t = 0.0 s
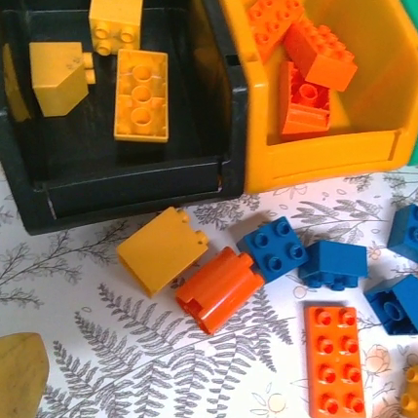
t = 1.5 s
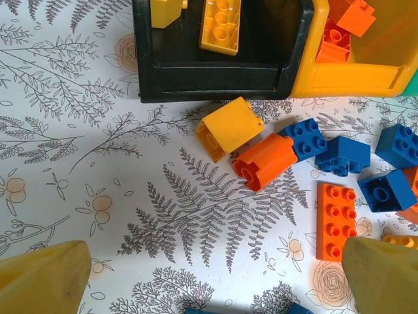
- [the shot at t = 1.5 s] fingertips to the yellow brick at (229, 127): 0.110 m
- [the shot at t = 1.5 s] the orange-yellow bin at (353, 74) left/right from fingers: right: 0.119 m
